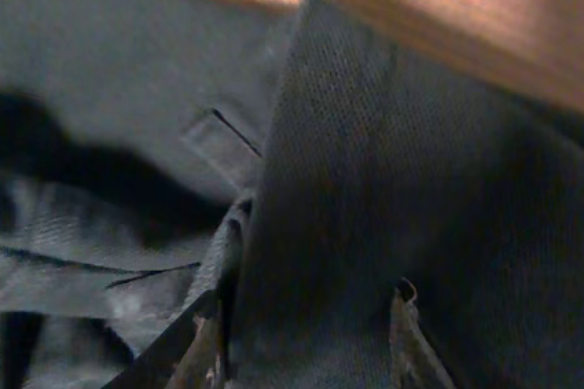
Query: How far must I translate sideways so my jaws align with the black garment seen at (96, 102)? A rough figure will do. Say it as you would aloud.
Result: five centimetres left
Query: how far do the fingers have to go forward to get to the black garment seen at (96, 102)
A rough figure will do. Say it as you would aloud.
Result: three centimetres
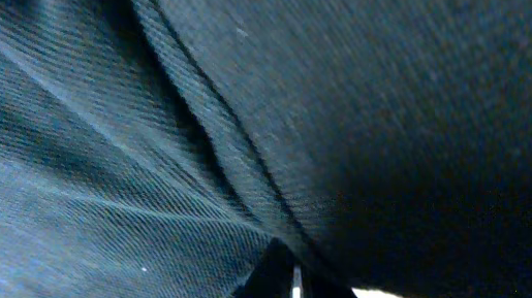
Query: How far must I translate sideways so my jaws align with the grey garment seen at (182, 139)? A rough figure will do. Say it as you would aloud.
Result: three centimetres left
